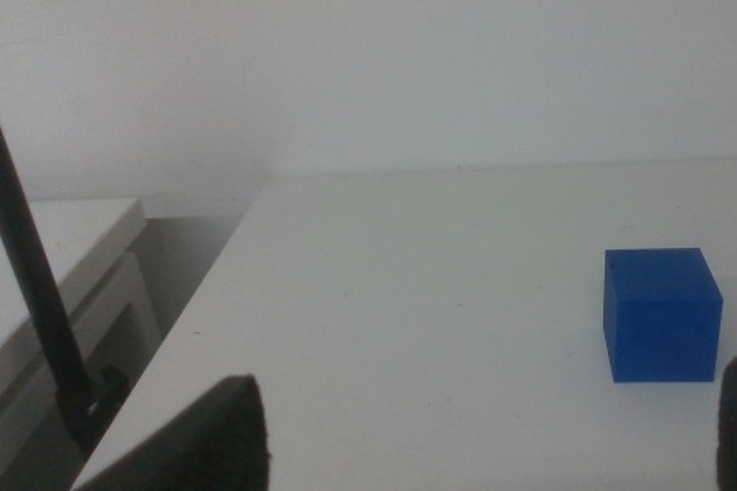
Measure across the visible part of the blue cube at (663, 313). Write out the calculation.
Physical size ~ 7.0 cm
Edge pixels: (663, 248), (663, 381)
Size in pixels = 381 - 248 = 133 px
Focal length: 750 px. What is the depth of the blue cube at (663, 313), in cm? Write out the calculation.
Depth = focal length * physical size / size in pixels = 750 * 7.0 / 133 = 39.5 cm
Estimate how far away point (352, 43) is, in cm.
60.5
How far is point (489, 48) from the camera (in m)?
0.60
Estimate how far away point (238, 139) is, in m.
0.65
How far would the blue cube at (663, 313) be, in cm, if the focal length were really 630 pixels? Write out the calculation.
Depth = focal length * physical size / size in pixels = 630 * 7.0 / 133 = 33.2 cm
